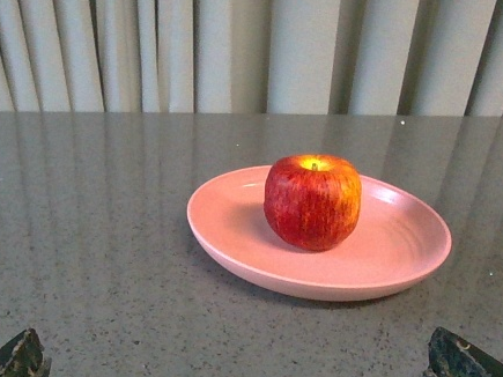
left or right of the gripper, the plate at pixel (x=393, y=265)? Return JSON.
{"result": "right"}
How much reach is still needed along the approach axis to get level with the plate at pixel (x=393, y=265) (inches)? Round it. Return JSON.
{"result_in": 8}
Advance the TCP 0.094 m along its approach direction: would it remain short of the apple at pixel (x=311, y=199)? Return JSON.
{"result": true}
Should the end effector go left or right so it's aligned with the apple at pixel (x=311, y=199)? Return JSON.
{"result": "right"}
